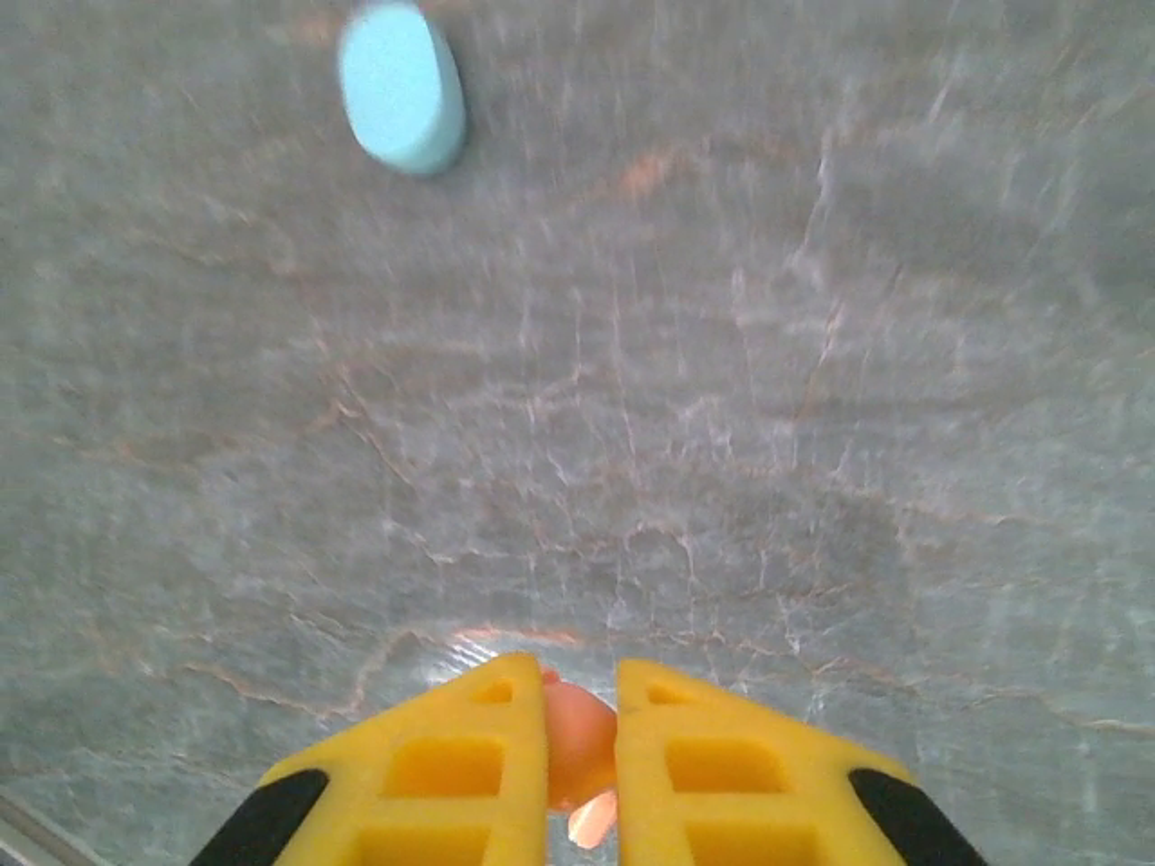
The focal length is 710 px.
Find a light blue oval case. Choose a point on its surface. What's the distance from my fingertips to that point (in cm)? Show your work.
Where the fingertips would meet: at (587, 692), depth ≈ 9.3 cm
Light blue oval case: at (394, 62), depth ≈ 25.6 cm
Forward = object depth - fingertip depth = 25.6 - 9.3 = 16.3 cm
Right of the fingertips ≈ -7.0 cm
Down from the fingertips ≈ -16.8 cm
Distance = √(forward² + right² + down²) = √(16.3² + (-7.0)² + (-16.8)²) = 24.4 cm
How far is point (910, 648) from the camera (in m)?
0.218
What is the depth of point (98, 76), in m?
0.340
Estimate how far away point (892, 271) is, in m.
0.222
